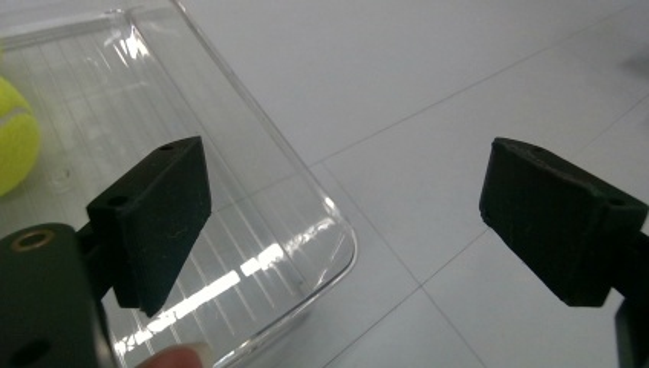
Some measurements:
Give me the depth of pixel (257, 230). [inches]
6.9
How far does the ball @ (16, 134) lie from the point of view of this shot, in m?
0.136
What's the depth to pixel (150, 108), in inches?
8.0
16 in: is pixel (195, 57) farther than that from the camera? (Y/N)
N
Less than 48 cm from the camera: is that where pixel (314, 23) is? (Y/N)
Y
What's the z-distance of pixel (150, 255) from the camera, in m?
0.069
